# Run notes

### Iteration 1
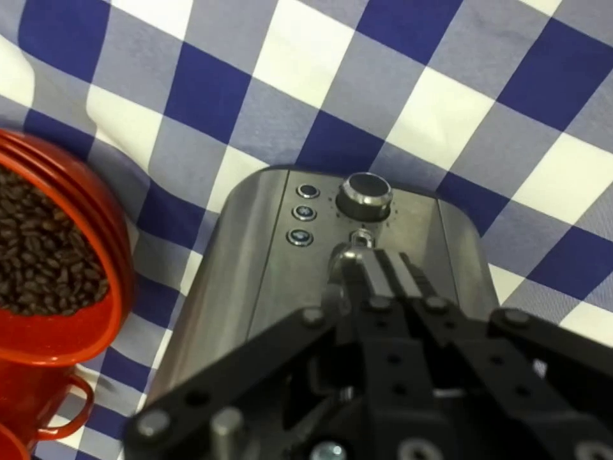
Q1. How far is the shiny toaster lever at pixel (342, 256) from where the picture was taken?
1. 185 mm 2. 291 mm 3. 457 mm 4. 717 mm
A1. 1


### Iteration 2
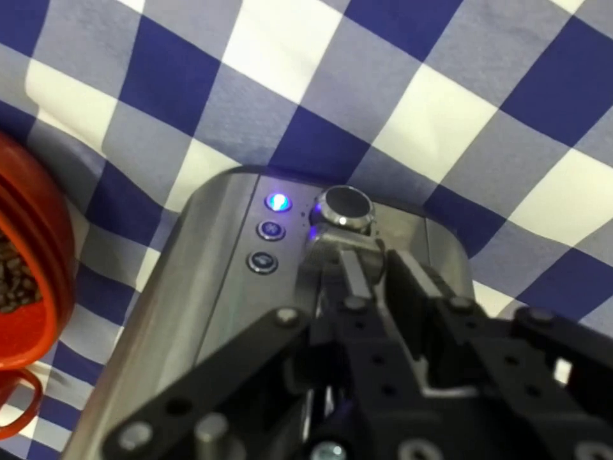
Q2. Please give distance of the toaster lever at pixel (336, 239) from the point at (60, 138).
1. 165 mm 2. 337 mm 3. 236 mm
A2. 1

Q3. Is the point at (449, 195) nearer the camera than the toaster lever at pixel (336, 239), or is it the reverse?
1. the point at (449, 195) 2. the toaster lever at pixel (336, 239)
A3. 2

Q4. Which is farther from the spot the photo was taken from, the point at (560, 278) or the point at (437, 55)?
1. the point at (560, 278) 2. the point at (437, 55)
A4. 1

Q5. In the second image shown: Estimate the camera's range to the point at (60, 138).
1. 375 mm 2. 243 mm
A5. 2

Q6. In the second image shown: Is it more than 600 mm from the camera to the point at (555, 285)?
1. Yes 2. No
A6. 2

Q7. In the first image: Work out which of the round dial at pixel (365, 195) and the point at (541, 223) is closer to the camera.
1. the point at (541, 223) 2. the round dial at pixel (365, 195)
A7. 2

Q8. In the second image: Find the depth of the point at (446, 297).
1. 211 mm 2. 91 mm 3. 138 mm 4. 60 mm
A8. 3

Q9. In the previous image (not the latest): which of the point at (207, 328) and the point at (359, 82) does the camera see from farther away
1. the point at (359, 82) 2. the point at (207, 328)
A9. 1

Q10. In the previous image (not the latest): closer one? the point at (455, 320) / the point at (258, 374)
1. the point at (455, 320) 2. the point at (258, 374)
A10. 2

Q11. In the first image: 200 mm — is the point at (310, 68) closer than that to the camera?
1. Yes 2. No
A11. 2

